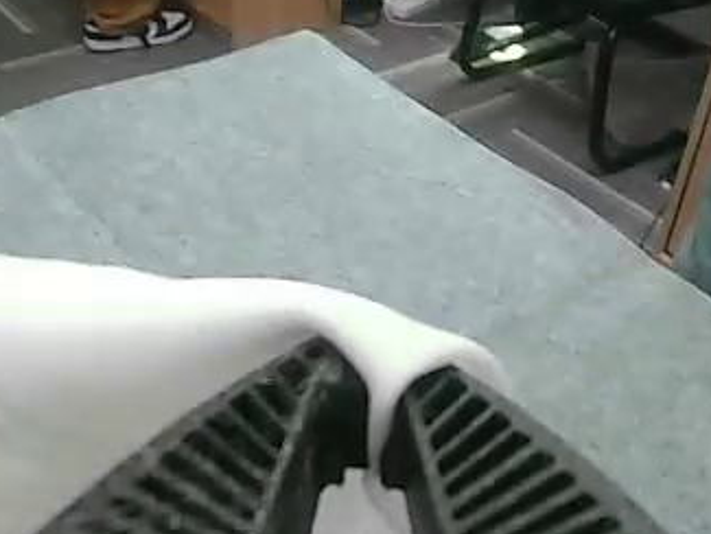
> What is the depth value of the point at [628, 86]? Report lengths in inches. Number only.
91.0
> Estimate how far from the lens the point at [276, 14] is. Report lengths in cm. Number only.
242.6
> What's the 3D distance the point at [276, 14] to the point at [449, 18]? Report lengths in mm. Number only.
464
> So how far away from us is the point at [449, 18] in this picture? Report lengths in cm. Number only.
256.7
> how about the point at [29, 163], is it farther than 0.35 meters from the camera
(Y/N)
Y
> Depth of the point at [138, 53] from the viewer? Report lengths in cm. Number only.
234.7
